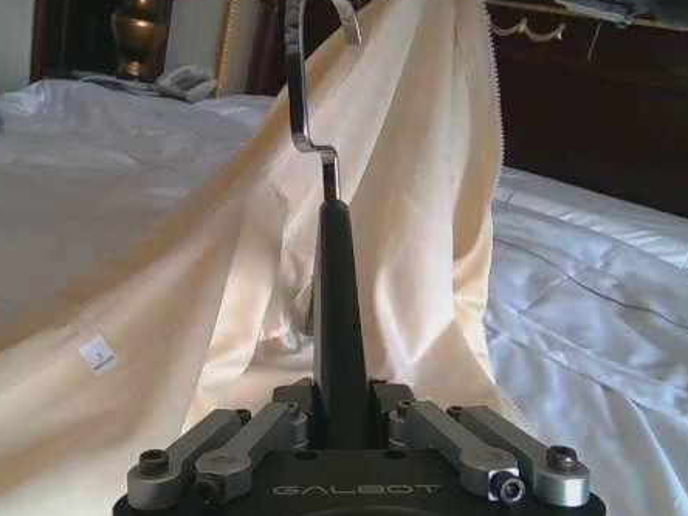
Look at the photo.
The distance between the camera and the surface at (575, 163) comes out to 1.73 m.
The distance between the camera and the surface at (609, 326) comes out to 0.77 m.
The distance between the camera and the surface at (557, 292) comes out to 0.82 m.
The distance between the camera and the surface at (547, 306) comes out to 0.79 m.
